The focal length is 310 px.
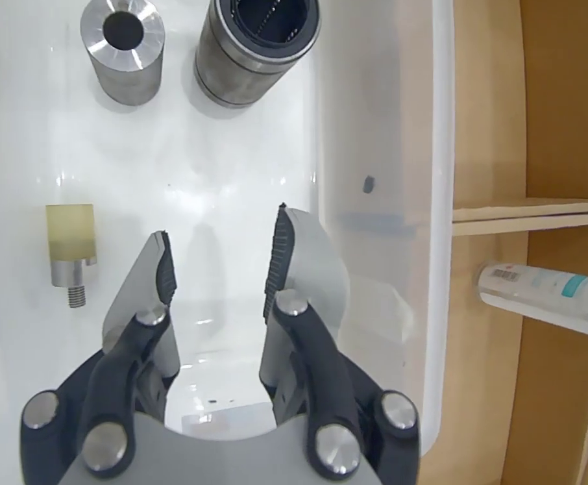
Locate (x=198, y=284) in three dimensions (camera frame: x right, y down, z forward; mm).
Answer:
(-65, 28, 201)

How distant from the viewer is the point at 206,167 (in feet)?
0.636

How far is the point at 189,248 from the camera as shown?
0.195 metres

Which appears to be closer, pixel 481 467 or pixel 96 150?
pixel 96 150

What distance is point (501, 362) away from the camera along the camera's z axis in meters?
0.333

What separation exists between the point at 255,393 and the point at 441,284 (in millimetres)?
150

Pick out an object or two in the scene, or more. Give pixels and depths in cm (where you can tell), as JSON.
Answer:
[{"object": "clear bin", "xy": [221, 162]}, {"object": "threaded stud", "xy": [71, 247], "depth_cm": 14.8}]

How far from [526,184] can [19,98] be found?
0.411 meters

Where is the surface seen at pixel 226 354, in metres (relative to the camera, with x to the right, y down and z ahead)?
(-0.048, 0.079, 0.214)

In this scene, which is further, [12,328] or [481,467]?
[481,467]

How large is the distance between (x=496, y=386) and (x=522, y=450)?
0.264 ft

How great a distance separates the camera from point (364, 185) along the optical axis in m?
0.191

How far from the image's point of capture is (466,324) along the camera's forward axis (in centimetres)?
30.5

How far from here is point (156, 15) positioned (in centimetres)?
12.8

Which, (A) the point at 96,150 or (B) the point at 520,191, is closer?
(A) the point at 96,150

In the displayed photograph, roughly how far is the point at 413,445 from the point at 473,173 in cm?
27.4

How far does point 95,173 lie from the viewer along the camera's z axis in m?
0.166

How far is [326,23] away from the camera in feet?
0.691
